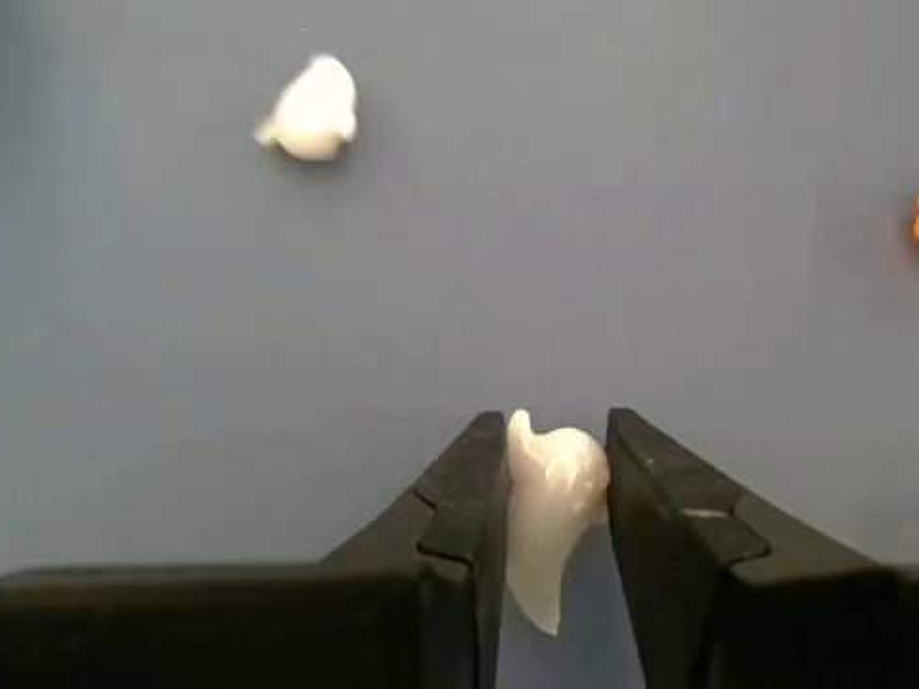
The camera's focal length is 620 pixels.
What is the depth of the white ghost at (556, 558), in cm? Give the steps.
Actual size: about 3.5 cm
Edge pixels: (555, 634), (558, 429)
Apparent size = sqrt((558 - 555)^2 + (634 - 429)^2) = 205 px
Distance = focal length * actual size / apparent size = 620 * 3.5 / 205 = 10.6 cm
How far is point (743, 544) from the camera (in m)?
0.061
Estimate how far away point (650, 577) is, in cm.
8.2
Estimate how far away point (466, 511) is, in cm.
6.9
